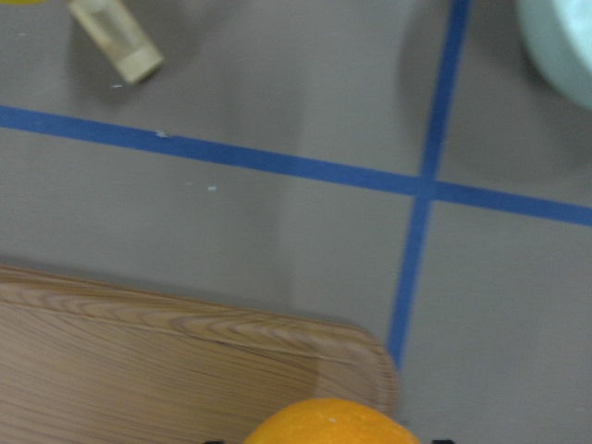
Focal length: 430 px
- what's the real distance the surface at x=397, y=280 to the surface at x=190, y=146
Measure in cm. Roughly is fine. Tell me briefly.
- Straight line: 13 cm.
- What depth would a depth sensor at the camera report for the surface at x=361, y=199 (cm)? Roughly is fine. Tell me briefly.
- Around 22 cm.
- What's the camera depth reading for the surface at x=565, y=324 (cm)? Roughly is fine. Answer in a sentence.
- The camera is 23 cm from the surface at x=565, y=324.
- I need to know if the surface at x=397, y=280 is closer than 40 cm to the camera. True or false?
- true
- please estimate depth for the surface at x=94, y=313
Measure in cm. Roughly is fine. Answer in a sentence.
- That's 20 cm.
